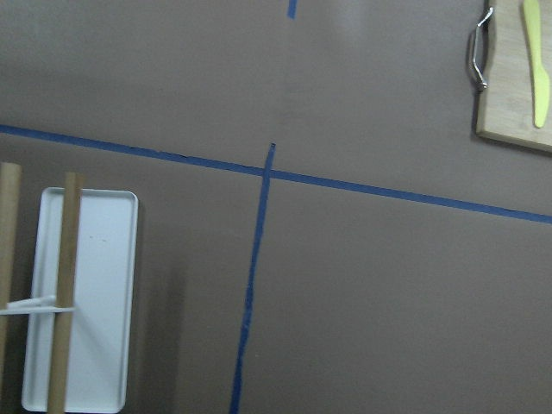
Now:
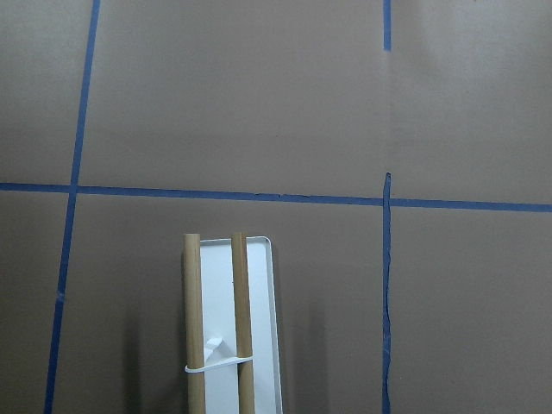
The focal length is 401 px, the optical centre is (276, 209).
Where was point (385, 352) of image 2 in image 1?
[243, 325]
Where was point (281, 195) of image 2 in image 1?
[158, 152]
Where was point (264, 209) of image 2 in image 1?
[137, 164]
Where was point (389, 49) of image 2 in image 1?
[292, 17]
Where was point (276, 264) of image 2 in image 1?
[141, 223]
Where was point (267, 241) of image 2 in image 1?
[134, 198]
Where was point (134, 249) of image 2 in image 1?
out of view
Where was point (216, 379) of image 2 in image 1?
hidden
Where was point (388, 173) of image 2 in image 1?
[273, 144]
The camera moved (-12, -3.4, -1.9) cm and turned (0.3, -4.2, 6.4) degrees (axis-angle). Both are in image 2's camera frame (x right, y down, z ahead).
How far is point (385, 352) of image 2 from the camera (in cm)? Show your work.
Match in image 1: (243, 325)
Lens distortion: small
Without the rotation = (243, 325) rotated by (-0.3, 4.2, -6.4) degrees = (286, 328)
Disparity in x = 286 − 385 = -99 px
Pixels from centre = 286 − 276 = 10 px
Depth = (focal length × move right − pixels from centre × move ahead) / disparity = (401 × (-12) − 10 × (-1.9)) / (-99) = (-4812 − (-19)) / (-99) = -4793 / (-99) = 48.4 cm
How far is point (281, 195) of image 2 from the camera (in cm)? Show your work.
Match in image 1: (158, 152)
Lens distortion: small
Without the rotation = (158, 152) rotated by (-0.3, 4.2, -6.4) degrees = (184, 167)
Disparity in x = 184 − 281 = -97 px
Pixels from centre = 184 − 276 = -92 px
Depth = (focal length × move right − pixels from centre × move ahead) / disparity = (401 × (-12) − (-92) × (-1.9)) / (-97) = (-4812 − 174.8) / (-97) = -4986.8 / (-97) = 51.4 cm
